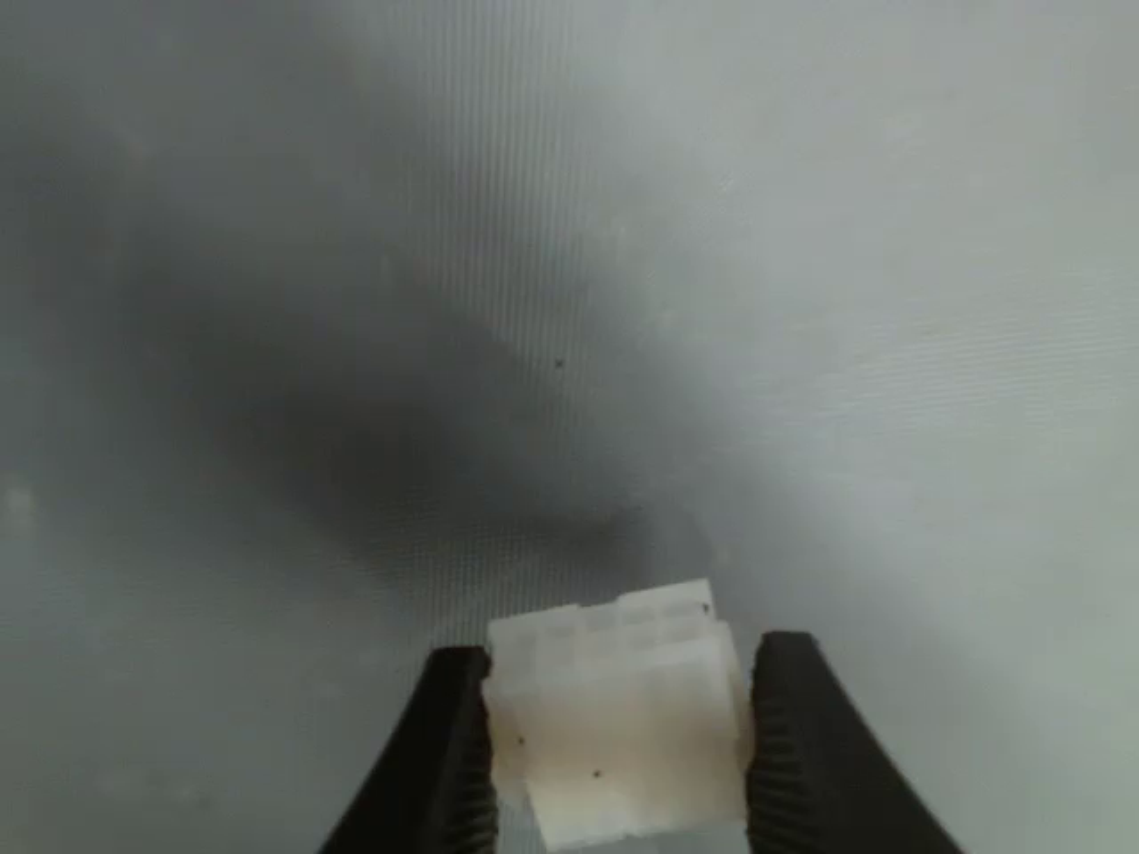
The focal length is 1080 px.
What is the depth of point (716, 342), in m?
0.140
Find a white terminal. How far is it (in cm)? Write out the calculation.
Pixel: (618, 698)
Endpoints: (492, 741), (746, 694)
Size in pixels = sqrt((746 - 492)^2 + (741 - 694)^2) = 258 px
Physical size: about 2.8 cm
Depth = focal length * physical size / size in pixels = 1080 * 2.8 / 258 = 11.7 cm
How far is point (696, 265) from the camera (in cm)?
13.5
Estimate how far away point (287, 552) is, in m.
0.148
